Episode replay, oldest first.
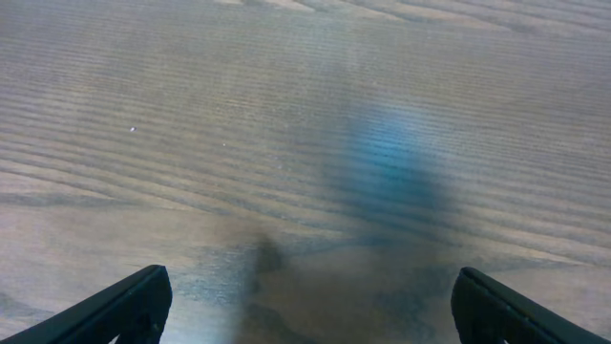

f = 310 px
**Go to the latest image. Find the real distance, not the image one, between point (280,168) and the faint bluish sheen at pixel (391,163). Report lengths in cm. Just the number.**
7.0

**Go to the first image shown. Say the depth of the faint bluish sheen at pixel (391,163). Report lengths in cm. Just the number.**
19.4

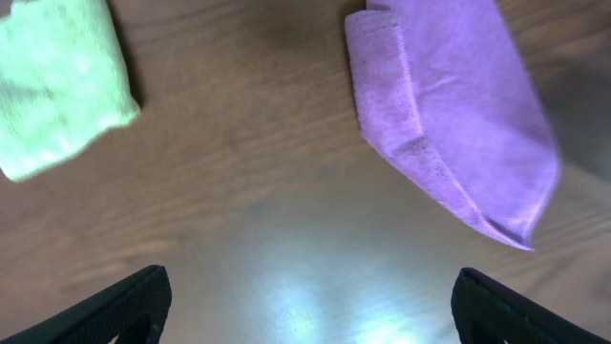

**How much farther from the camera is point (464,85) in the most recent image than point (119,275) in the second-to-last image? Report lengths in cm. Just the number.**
13.6

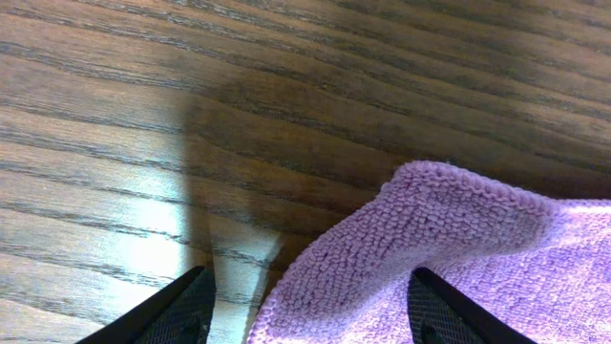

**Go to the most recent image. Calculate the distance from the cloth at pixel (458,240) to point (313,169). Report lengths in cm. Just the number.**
4.9

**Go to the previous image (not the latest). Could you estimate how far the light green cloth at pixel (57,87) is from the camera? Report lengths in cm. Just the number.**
28.7

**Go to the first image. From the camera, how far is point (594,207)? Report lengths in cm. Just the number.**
18.1

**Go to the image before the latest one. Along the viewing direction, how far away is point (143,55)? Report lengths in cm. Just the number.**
32.0

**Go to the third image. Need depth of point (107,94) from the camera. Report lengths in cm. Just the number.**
8.1

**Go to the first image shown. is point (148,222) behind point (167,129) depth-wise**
Nope.

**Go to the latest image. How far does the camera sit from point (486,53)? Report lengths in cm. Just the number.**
8.6

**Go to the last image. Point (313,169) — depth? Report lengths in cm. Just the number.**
9.1

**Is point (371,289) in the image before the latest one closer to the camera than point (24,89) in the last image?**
Nope.

